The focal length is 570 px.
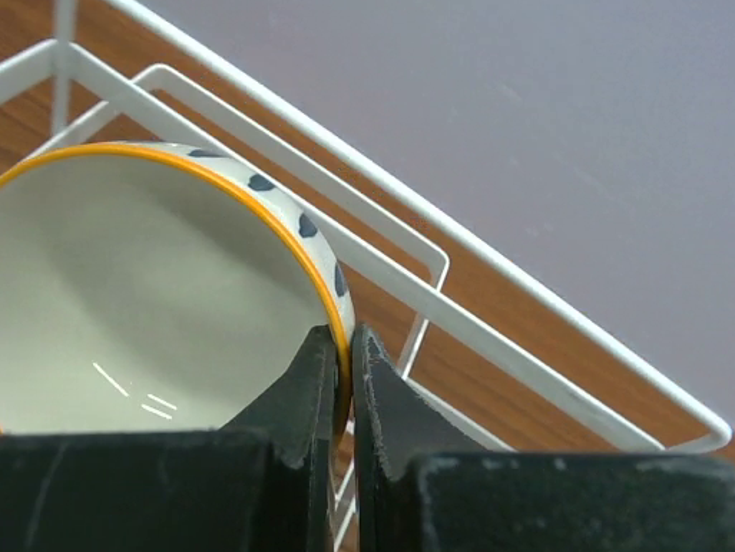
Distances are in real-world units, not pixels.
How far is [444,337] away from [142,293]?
212 millimetres

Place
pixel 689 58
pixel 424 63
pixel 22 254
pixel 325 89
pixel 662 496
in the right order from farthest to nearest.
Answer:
1. pixel 325 89
2. pixel 424 63
3. pixel 689 58
4. pixel 22 254
5. pixel 662 496

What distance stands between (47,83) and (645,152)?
0.331m

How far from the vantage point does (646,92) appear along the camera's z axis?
0.294 m

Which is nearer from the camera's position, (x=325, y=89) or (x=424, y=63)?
(x=424, y=63)

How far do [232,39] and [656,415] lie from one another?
37.8 centimetres

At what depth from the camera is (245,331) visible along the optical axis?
16.1cm

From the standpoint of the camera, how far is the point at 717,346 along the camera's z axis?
0.380 m

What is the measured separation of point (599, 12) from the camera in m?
0.278

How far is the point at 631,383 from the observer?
39.4cm

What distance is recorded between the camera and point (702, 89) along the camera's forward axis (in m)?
0.284

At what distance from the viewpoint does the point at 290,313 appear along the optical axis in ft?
0.505

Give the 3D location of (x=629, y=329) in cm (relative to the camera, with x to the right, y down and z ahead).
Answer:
(18.2, 3.7, 39.7)

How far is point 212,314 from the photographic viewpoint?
0.162 meters

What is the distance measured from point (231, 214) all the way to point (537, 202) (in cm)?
26.0

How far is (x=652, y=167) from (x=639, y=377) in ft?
0.524

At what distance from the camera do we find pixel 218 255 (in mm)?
152

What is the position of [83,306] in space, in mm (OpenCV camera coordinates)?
(-83, 9, 161)

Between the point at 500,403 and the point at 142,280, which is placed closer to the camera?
the point at 142,280

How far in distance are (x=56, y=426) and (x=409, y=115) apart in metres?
0.265

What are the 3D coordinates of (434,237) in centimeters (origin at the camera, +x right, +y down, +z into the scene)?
(4.5, -2.6, 38.0)

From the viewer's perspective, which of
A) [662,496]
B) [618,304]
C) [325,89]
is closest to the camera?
[662,496]

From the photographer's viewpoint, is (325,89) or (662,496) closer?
(662,496)
